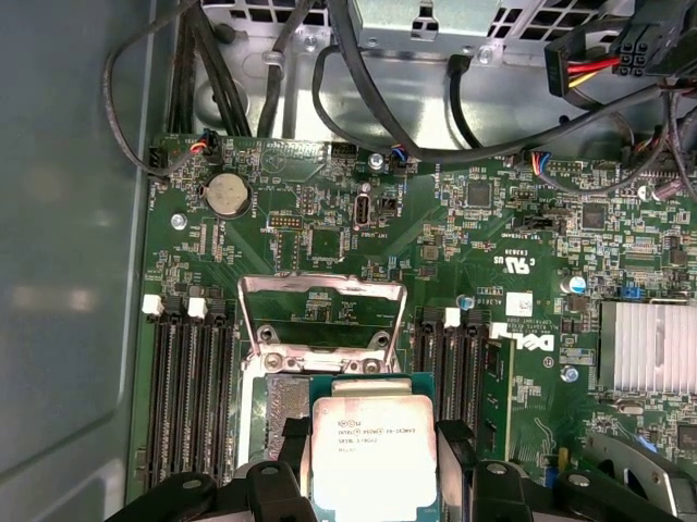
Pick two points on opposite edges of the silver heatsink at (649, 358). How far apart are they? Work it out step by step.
Physical size ~ 4.0 cm
Edges: (648, 391), (651, 304)
Size in pixels = sqrt((651 - 648)**2 + (391 - 304)**2) = 87 px
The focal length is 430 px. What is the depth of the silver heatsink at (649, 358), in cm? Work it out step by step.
Depth = focal length * physical size / size in pixels = 430 * 4.0 / 87 = 19.8 cm
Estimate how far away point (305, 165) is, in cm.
21.2
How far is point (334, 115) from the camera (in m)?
0.228
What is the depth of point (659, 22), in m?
0.127
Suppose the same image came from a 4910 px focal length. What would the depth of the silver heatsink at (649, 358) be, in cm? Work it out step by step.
Depth = focal length * physical size / size in pixels = 4910 * 4.0 / 87 = 225.7 cm
